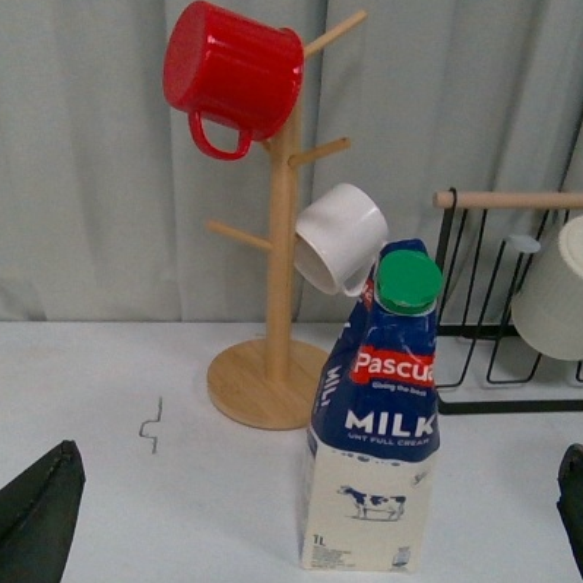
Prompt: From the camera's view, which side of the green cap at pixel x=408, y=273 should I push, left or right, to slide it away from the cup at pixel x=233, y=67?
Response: left

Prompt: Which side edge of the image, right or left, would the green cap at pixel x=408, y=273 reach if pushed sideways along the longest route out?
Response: left

